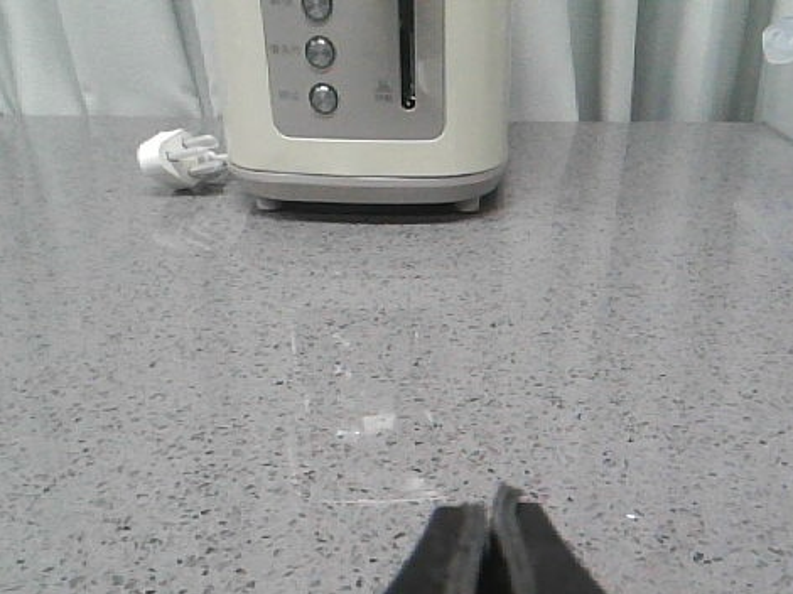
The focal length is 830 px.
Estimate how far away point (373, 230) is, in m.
0.422
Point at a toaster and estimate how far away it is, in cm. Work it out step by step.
Location: (361, 100)
Edges: (225, 105), (507, 105)
Size in pixels = 507 - 225 = 282 px
Real size ≈ 13.8 cm
Depth = focal length · real size / size in pixels = 830 · 13.8 / 282 = 40.6 cm
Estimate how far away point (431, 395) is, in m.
0.279
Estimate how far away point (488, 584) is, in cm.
11.0
